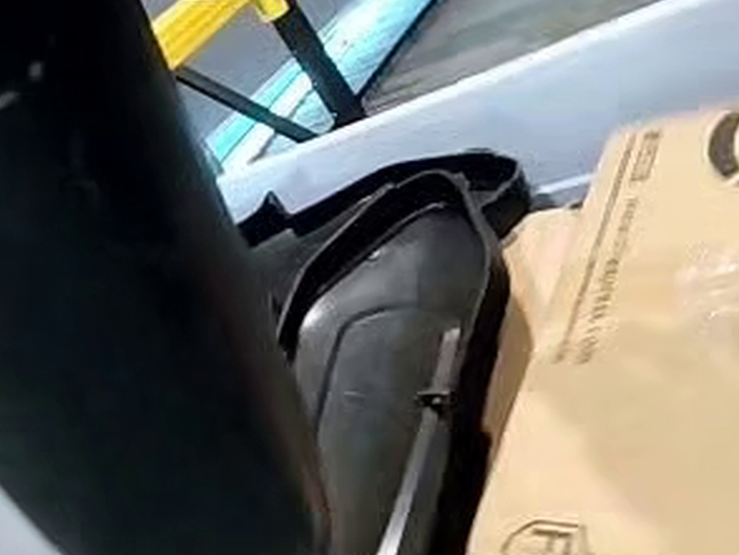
In camera coordinates, point column 187, row 423 has a depth of 6.8 centimetres.
Point column 162, row 144 lies at roughly 6.0 centimetres from the camera.
Of point column 607, row 48 and point column 182, row 192, the lower depth value goes to point column 182, row 192.
The distance separating point column 162, row 144 and point column 187, row 423 is roughly 2.5 centimetres.
The depth of point column 260, row 317 is 7.5 centimetres.
Straight-line distance, point column 182, row 192 to point column 607, row 48: 36.4 centimetres.
In the real scene, point column 260, row 317 and point column 705, row 109 are separated by 34.9 centimetres, point to point.
